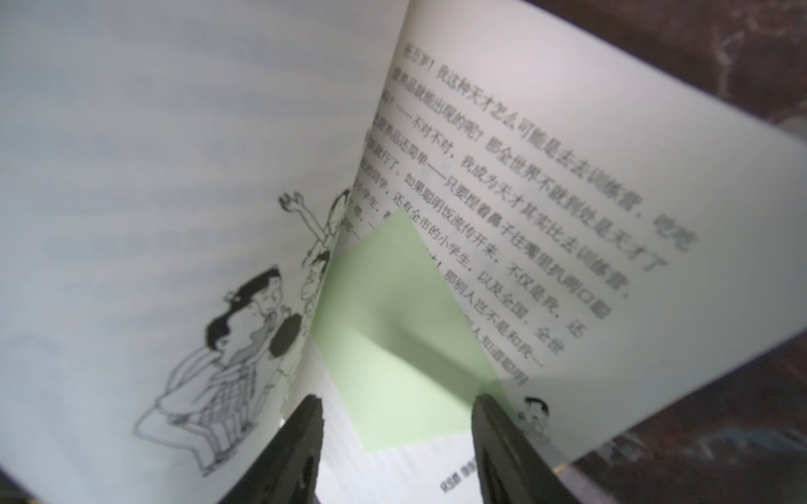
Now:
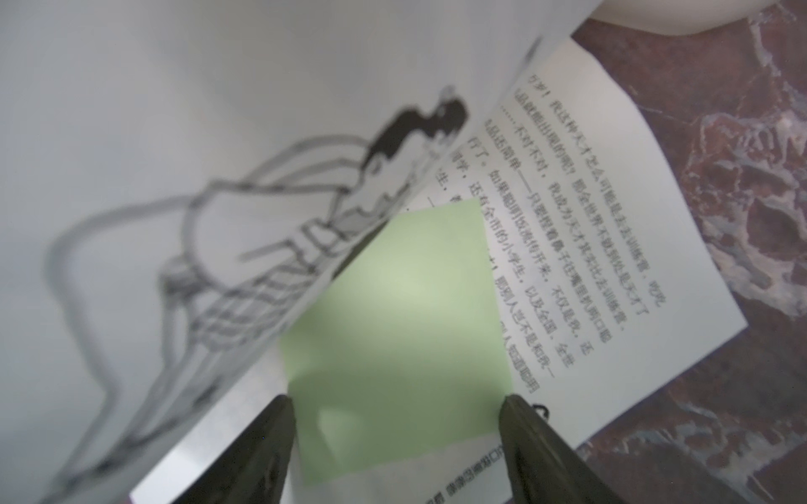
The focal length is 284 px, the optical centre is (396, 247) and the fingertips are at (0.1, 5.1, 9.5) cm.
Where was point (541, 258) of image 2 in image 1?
[482, 239]
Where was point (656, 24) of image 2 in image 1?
out of view
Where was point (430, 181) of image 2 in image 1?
[365, 207]
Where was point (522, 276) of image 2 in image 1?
[469, 264]
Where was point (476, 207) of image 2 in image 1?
[404, 215]
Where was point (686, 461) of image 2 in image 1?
out of view
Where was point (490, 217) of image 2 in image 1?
[418, 219]
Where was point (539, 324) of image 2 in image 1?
[505, 310]
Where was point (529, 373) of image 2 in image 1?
[512, 364]
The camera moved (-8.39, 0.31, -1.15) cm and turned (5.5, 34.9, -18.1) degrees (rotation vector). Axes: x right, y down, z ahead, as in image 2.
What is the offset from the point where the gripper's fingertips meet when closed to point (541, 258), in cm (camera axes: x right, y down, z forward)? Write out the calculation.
Same point in image 1: (482, 239)
Lens distortion: small
Without the rotation = (482, 239) rotated by (-5.5, -34.9, 18.1) degrees = (300, 266)
Shift in x = 300 - 541 = -241 px
Pixels from centre = 300 - 396 = -96 px
Depth = (focal length · move right - pixels from centre · move ahead) / shift = (284 · (-8.39) - (-96) · (-1.15)) / (-241) = (-2382.76 - 110.4) / (-241) = -2493.16 / (-241) = 10.3 cm
Right of the camera = (x - centre x) · depth / focal length = (541 - 396) · 10.3 / 284 = 5.3 cm
Down from the camera = (y - centre y) · depth / focal length = (258 - 247) · 10.3 / 284 = 0.4 cm
Offset = (right, down, depth) - fingertips = (5.3, 0.4, 10.3) - (0.1, 5.1, 9.5) = (5.2, -4.7, 0.8) cm
Between the fingers? no
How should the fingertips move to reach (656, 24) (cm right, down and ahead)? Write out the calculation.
Same point in image 1: out of view, so can't triangulate
Estimated depth ≈ 10.7 cm
Right of the camera ≈ 9.9 cm
Down from the camera ≈ -7.9 cm
Offset = (right, down, depth) - fingertips = (9.9, -7.9, 10.7) - (0.1, 5.1, 9.5) = (9.8, -13.0, 1.2) cm
Between the fingers? no
